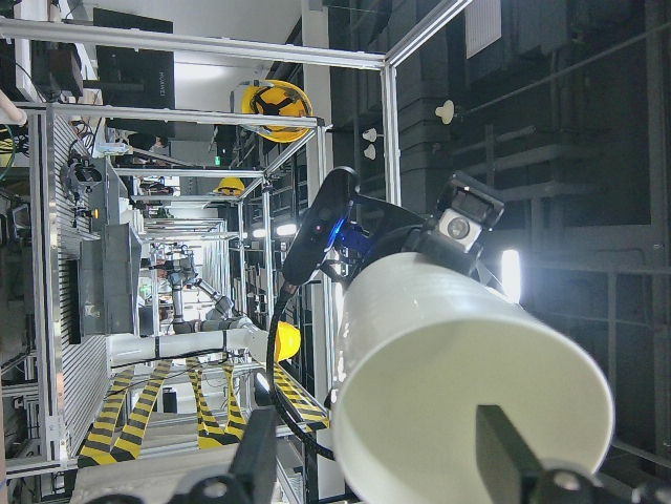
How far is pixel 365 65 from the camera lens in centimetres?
125.2

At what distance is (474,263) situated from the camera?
21.4 cm

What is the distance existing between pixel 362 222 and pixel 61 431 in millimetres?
1582

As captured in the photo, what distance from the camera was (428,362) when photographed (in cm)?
20.2

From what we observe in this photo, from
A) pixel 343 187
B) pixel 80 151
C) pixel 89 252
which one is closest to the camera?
pixel 343 187

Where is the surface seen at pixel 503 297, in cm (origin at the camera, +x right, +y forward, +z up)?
(5.9, 17.2, -1.5)

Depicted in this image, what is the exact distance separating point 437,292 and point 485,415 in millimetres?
41

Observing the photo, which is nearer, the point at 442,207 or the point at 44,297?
the point at 442,207

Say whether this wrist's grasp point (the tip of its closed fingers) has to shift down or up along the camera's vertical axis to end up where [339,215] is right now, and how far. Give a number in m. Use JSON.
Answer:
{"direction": "up", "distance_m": 0.083}

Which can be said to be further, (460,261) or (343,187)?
(343,187)

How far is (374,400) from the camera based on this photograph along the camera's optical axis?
18.8cm

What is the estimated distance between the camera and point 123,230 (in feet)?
5.664

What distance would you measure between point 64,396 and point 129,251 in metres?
0.515

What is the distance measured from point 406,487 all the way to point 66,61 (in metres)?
1.911

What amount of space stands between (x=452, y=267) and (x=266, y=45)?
3.616 ft

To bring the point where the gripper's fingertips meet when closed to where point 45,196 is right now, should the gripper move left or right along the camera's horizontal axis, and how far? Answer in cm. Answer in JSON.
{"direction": "left", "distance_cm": 92.0}

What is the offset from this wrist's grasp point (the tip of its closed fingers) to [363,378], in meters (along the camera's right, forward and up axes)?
(-0.003, 0.024, 0.010)

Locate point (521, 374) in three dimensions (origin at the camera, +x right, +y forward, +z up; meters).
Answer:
(0.067, 0.178, -0.044)

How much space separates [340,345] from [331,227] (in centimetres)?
15.7

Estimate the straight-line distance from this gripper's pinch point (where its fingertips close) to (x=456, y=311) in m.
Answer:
0.051

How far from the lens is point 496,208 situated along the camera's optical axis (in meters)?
0.225

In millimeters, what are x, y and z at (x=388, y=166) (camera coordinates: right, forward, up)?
(132, 1285, 231)

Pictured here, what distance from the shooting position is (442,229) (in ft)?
0.724

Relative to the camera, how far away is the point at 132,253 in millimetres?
1761

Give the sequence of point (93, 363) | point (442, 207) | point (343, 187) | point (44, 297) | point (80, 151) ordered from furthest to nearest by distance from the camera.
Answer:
1. point (93, 363)
2. point (80, 151)
3. point (44, 297)
4. point (343, 187)
5. point (442, 207)

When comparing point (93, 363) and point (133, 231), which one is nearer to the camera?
point (133, 231)

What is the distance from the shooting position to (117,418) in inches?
74.46
